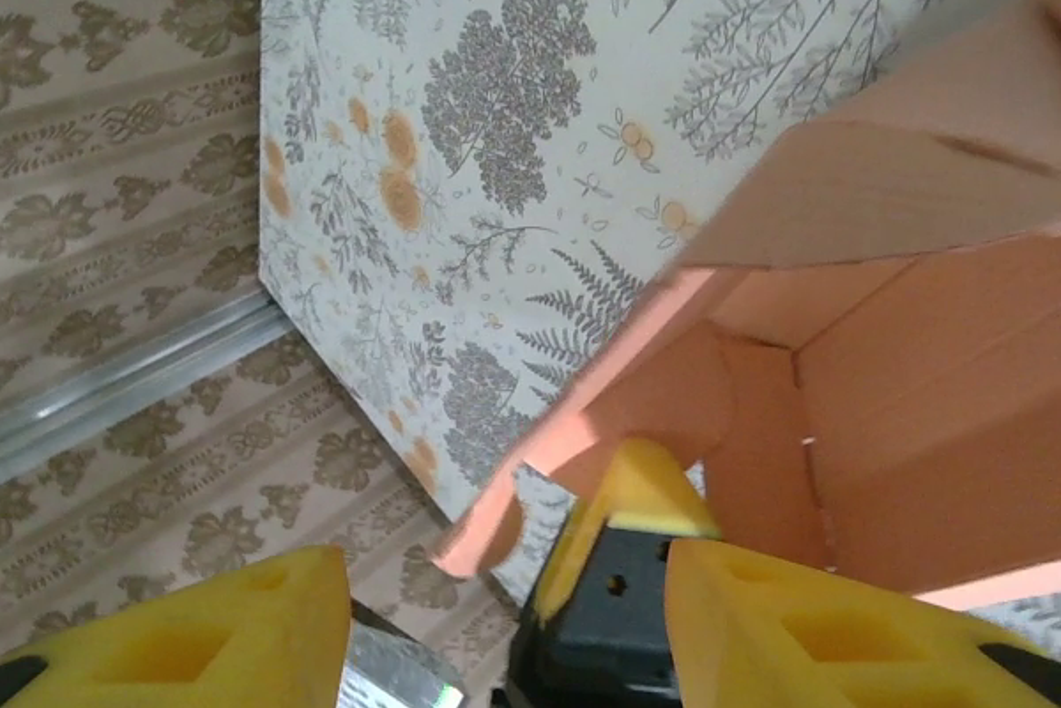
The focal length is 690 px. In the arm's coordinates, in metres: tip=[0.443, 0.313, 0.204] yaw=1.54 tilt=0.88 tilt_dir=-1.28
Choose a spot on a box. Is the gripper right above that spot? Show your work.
Box: at (846, 346)
Going straight down, the gripper lands at: (1003, 156)
Gap right in the image ≈ -0.013 m
Gap up in the image ≈ -0.063 m
Image right, in the arm's axes = (cos(yaw), sin(yaw)) = (cos(1.54), sin(1.54)) = (0.031, 1.000)
Image up, in the arm's axes = (-sin(yaw), cos(yaw)) = (-1.000, 0.031)
Move = gap right × image right + gap up × image up = -0.013 × (0.031, 1.000) + (-0.063) × (-1.000, 0.031) = (0.063, -0.015) m
Goal = tip + move = (0.443, 0.313) + (0.063, -0.015) = (0.506, 0.298) m
Length of the move = √(0.063² + (-0.015)²) = 0.065 m
Lined up (within 0.02 m)? 0.065 ≥ 0.02, so no
